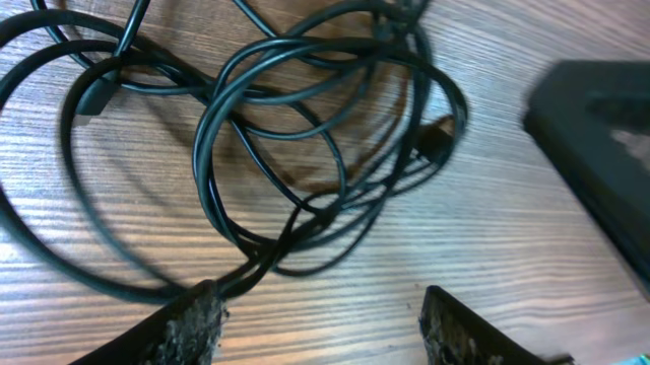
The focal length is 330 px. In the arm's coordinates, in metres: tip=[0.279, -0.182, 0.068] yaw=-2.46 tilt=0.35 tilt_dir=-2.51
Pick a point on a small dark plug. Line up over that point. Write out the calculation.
Small dark plug: pixel (438, 139)
Spot straight below the gripper: (269, 184)
Error right in the picture ≈ 0.093 m
Error up in the picture ≈ 0.013 m
Picture right, in the arm's axes = (cos(yaw), sin(yaw)) = (cos(-2.46), sin(-2.46)) = (-0.777, -0.630)
Picture up, in the arm's axes = (-sin(yaw), cos(yaw)) = (0.630, -0.777)
Move = error right × picture right + error up × picture up = 0.093 × (-0.777, -0.630) + 0.013 × (0.630, -0.777) = (-0.064, -0.069) m
Goal = tip + move = (0.279, -0.182) + (-0.064, -0.069) = (0.215, -0.251) m
Length of the move = √((-0.064)² + (-0.069)²) = 0.094 m
Lined up already (within 0.02 m)? 0.094 ≥ 0.02, so no
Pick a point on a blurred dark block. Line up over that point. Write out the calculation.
Blurred dark block: pixel (600, 132)
Spot straight below the gripper: (269, 184)
Error right in the picture ≈ 0.071 m
Error up in the picture ≈ 0.048 m
Picture right, in the arm's axes = (cos(yaw), sin(yaw)) = (cos(-2.46), sin(-2.46)) = (-0.777, -0.630)
Picture up, in the arm's axes = (-sin(yaw), cos(yaw)) = (0.630, -0.777)
Move = error right × picture right + error up × picture up = 0.071 × (-0.777, -0.630) + 0.048 × (0.630, -0.777) = (-0.025, -0.082) m
Goal = tip + move = (0.279, -0.182) + (-0.025, -0.082) = (0.254, -0.264) m
Length of the move = √((-0.025)² + (-0.082)²) = 0.086 m
Lined up already (within 0.02 m)? 0.086 ≥ 0.02, so no
